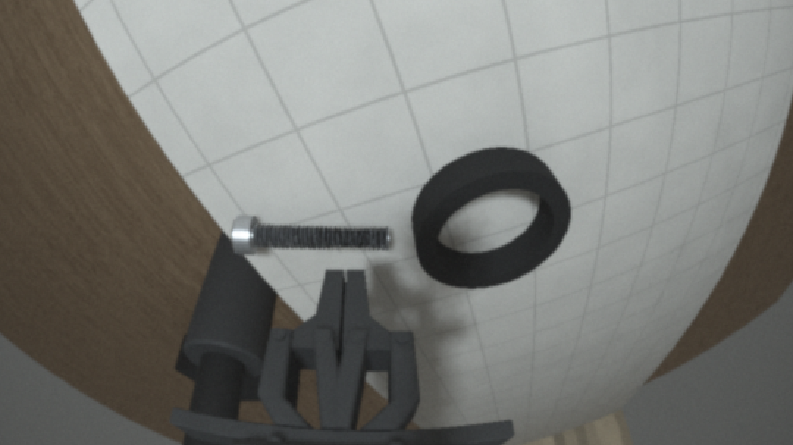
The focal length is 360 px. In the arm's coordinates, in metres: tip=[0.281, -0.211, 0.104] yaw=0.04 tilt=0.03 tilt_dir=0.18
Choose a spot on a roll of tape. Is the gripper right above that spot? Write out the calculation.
Roll of tape: pixel (472, 184)
Spot straight below the gripper: (349, 174)
Error right in the picture: about 0.063 m
Error up in the picture: about 0.009 m (measured in the arm's xy plane; from this camera angle, the point appears below the landing spot)
Picture right, in the arm's axes = (cos(yaw), sin(yaw)) = (cos(0.04), sin(0.04)) = (0.999, 0.040)
Picture up, in the arm's axes = (-sin(yaw), cos(yaw)) = (-0.040, 0.999)
Move = error right * picture right + error up * picture up = 0.063 * (0.999, 0.040) + 0.009 * (-0.040, 0.999) = (0.063, 0.012) m
New position = tip + move = (0.281, -0.211) + (0.063, 0.012) = (0.344, -0.199) m
Length of the move = sqrt(0.063^2 + 0.012^2) = 0.064 m
Lined up (within 0.02 m)? 0.064 >= 0.02, so no
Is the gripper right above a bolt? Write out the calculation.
Bolt: pixel (301, 237)
Spot straight below the gripper: (349, 174)
Error right in the picture: about -0.030 m
Error up in the picture: about -0.035 m
Picture right, in the arm's axes = (cos(yaw), sin(yaw)) = (cos(0.04), sin(0.04)) = (0.999, 0.040)
Picture up, in the arm's axes = (-sin(yaw), cos(yaw)) = (-0.040, 0.999)
Move = error right * picture right + error up * picture up = -0.030 * (0.999, 0.040) + (-0.035) * (-0.040, 0.999) = (-0.029, -0.036) m
New position = tip + move = (0.281, -0.211) + (-0.029, -0.036) = (0.252, -0.247) m
Length of the move = sqrt((-0.029)^2 + (-0.036)^2) = 0.046 m
Lined up (within 0.02 m)? 0.046 >= 0.02, so no
